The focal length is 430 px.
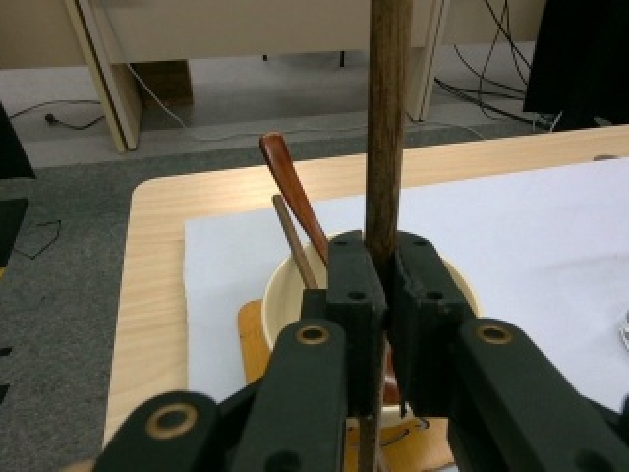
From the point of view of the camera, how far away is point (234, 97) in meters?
2.006

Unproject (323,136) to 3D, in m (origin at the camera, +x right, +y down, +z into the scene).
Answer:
(0.039, -0.410, 1.762)

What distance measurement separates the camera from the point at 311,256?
0.270 m

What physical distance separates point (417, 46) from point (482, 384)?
5.953 ft

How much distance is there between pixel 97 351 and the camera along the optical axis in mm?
1031

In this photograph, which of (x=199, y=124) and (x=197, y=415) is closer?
(x=197, y=415)

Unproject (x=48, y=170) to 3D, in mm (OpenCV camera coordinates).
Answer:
(-940, -233, 1560)

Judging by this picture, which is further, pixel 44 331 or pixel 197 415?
pixel 44 331

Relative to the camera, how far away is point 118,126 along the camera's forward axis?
62.77 inches

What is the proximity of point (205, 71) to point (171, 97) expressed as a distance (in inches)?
14.00

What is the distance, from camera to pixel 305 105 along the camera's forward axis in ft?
6.458

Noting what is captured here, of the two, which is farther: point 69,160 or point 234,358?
point 69,160

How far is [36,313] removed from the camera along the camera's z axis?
1113 mm

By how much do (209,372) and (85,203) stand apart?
4.410 feet

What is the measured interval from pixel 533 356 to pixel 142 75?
201.6 centimetres

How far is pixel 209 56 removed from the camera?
4.921 ft

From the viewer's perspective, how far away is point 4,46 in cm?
136.1
